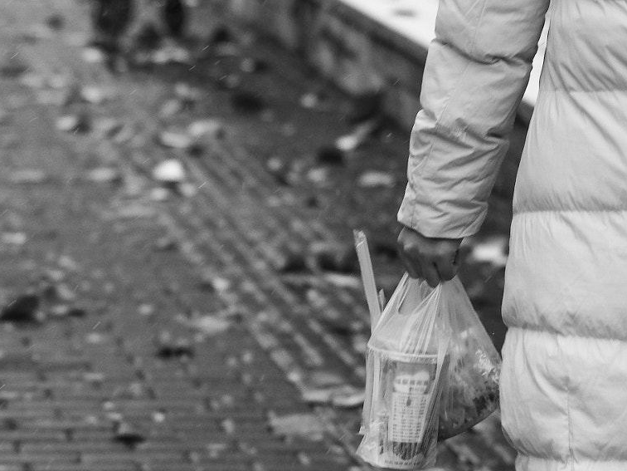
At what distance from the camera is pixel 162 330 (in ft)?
24.5

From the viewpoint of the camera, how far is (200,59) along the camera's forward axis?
12.4 m

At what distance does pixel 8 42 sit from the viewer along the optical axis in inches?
502

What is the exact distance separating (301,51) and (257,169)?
2.33 metres

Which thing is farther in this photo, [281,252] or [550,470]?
[281,252]

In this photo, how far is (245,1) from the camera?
1329 cm

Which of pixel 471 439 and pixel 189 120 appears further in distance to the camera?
pixel 189 120

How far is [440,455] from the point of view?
20.7 feet

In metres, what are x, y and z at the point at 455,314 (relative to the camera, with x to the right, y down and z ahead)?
(0.22, 0.12, 3.68)

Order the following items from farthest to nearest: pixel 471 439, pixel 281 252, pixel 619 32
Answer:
1. pixel 281 252
2. pixel 471 439
3. pixel 619 32

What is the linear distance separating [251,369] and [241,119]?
3994 millimetres

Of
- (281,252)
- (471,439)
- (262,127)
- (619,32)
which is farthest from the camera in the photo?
(262,127)

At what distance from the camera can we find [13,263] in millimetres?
8264

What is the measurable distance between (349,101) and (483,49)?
303 inches

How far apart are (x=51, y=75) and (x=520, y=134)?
13.2ft

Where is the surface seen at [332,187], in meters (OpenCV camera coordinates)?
(0.07, -0.19, 9.60)

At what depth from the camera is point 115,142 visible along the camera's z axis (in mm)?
10427

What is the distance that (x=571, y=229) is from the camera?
3.35 metres

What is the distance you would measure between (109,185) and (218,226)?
803 mm

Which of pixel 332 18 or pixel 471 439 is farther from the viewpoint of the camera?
pixel 332 18

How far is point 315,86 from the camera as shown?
1160 cm

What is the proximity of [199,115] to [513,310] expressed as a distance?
7663 mm

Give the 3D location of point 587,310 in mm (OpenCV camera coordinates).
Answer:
(377, 103, 3318)
